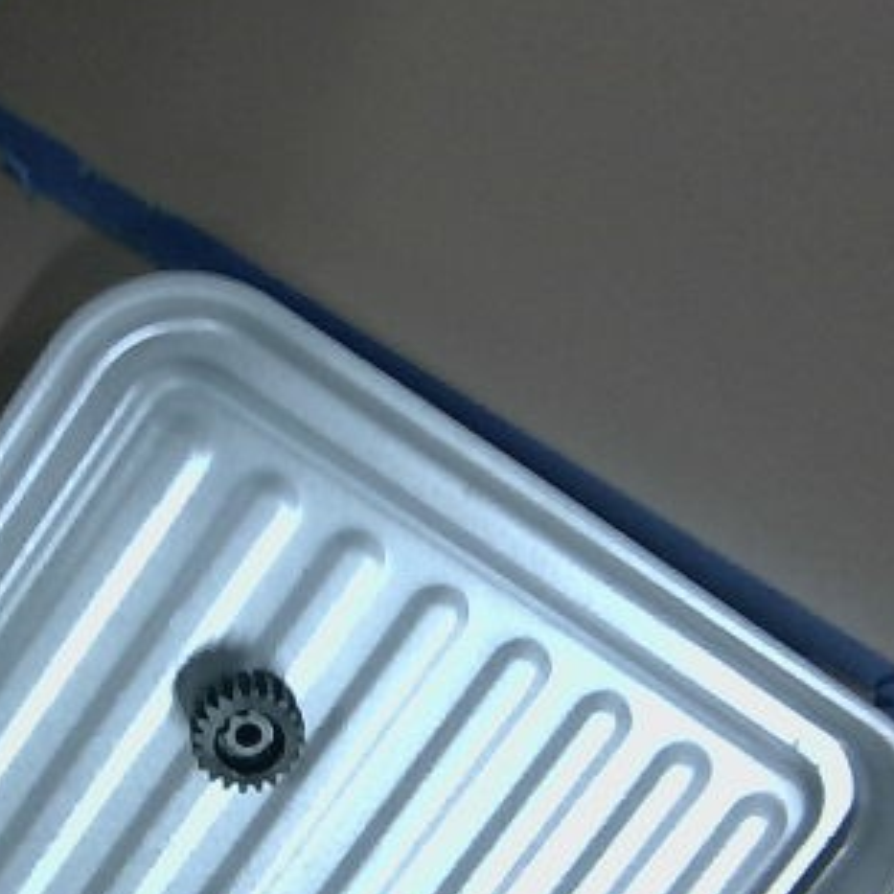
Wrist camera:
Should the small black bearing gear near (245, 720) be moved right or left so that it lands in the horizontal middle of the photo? right
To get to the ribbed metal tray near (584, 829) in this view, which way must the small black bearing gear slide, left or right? right
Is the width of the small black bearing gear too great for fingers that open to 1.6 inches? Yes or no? no
